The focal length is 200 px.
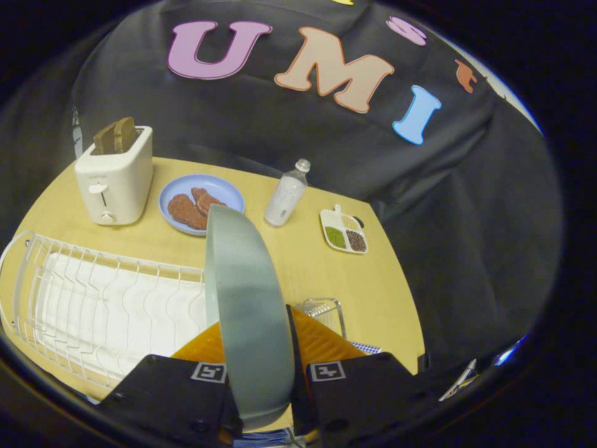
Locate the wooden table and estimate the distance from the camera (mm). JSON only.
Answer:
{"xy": [384, 299], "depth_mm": 501}

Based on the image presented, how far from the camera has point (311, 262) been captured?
18.95 inches

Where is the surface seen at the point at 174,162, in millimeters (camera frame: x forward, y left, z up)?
(530, 383, 232)

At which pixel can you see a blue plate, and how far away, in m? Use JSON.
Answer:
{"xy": [221, 188], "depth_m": 0.512}

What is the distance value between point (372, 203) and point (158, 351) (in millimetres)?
964

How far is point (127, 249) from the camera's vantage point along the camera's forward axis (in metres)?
0.304

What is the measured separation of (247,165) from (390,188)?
2.042 feet

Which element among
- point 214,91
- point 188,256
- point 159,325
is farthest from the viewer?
point 214,91

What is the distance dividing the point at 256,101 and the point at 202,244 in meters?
0.522

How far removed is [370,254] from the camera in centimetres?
59.3

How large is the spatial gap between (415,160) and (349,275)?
2.062ft

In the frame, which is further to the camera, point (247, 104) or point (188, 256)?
point (247, 104)

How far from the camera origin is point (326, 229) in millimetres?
563

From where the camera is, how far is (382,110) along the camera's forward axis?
573 mm

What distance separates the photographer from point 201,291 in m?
0.317

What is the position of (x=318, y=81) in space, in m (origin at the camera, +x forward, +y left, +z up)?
(0.483, -0.082, 0.511)

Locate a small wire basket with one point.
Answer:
[325, 311]

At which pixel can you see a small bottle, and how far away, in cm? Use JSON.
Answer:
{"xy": [286, 195], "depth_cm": 43.4}

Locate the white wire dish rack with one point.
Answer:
(85, 304)

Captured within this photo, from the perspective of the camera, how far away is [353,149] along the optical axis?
2.278ft

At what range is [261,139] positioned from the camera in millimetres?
645

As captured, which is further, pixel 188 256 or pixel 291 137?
pixel 291 137

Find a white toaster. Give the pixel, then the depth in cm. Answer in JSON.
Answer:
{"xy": [115, 181], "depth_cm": 24.6}
